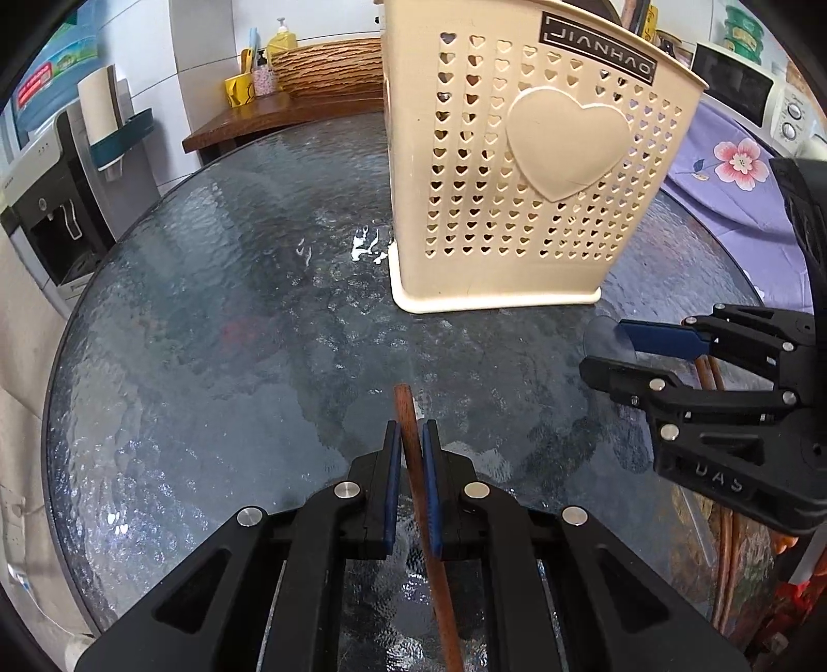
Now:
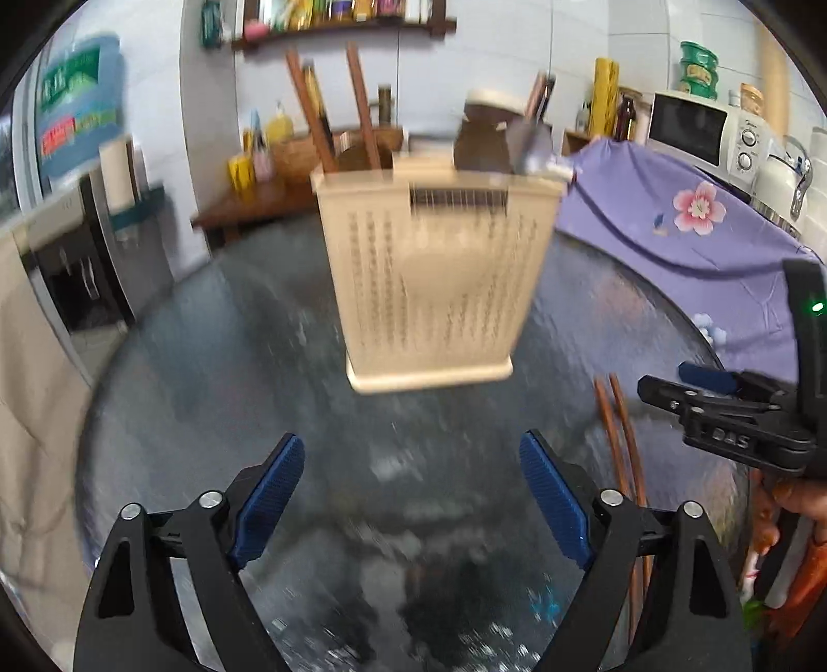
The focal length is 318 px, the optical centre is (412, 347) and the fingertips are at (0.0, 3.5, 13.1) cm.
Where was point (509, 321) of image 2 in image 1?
[622, 230]
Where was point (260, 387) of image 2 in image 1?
[259, 317]
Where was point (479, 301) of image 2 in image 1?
[598, 194]
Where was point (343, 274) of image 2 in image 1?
[418, 130]
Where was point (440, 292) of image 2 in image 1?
[557, 170]
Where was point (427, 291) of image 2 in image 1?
[540, 167]
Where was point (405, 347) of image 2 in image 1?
[486, 251]
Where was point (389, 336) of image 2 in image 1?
[467, 233]
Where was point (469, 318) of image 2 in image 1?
[579, 217]
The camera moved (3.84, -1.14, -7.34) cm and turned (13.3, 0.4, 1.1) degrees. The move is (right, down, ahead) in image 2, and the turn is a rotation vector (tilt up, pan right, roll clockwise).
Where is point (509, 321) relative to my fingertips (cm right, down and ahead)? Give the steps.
Match in image 1: (622, 230)
Lens distortion: too large to triangulate
Depth by eye: about 21.9 cm
Right of the camera: about 6.9 cm
Down from the camera: about -1.8 cm
Offset = (right, down, depth) - fingertips = (6.9, -1.8, 21.9) - (0.0, 3.5, 13.1) = (6.9, -5.3, 8.8) cm
Would closing now pinch that exact spot? no
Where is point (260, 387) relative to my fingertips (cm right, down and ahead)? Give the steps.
Match in image 1: (259, 317)
Lens distortion: small
Corrected for the turn = (259, 317) rotated by (-13.3, -0.4, -1.1) degrees = (255, 394)
Disparity in y = 394 - 387 = 7 px, too small to triangulate
Depth by eye: about 24.4 cm
Right of the camera: about -12.8 cm
Down from the camera: about 3.4 cm
Offset = (right, down, depth) - fingertips = (-12.8, 3.4, 24.4) - (0.0, 3.5, 13.1) = (-12.8, -0.1, 11.3) cm
Would closing now pinch that exact spot? no
